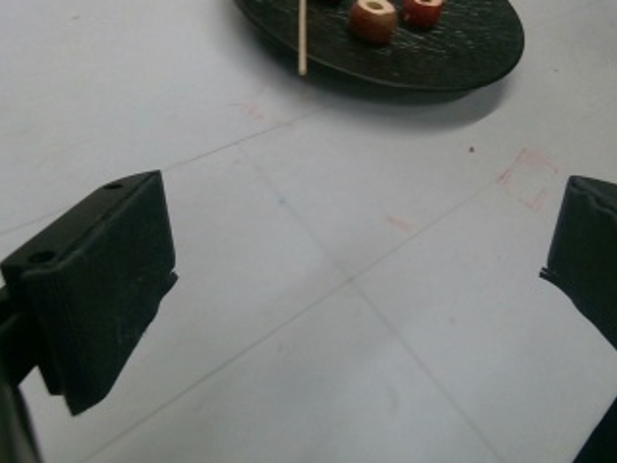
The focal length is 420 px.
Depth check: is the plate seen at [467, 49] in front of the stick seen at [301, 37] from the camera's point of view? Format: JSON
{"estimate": false}
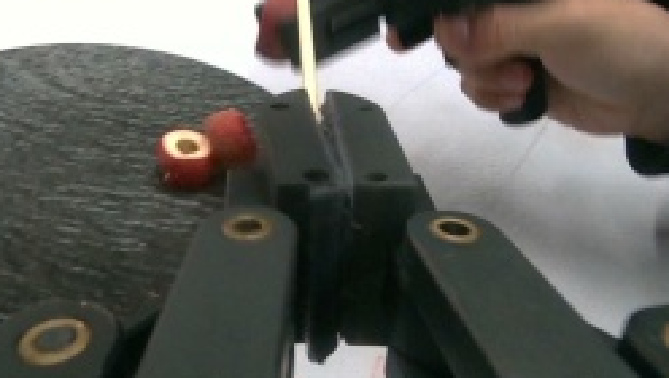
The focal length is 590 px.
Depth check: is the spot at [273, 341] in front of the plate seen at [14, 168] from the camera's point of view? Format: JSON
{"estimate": true}
